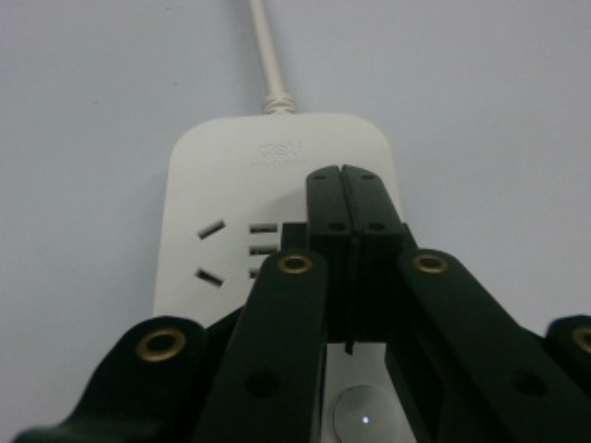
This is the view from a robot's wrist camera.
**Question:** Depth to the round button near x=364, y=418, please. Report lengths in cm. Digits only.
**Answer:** 8.3

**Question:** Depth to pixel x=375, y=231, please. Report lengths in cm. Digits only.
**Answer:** 7.8

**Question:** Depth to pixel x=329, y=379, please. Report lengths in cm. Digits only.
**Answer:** 8.6

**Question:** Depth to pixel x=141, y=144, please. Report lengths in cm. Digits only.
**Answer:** 16.5

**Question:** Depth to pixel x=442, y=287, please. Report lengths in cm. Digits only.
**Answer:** 6.8

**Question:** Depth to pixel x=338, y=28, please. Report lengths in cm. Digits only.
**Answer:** 19.3

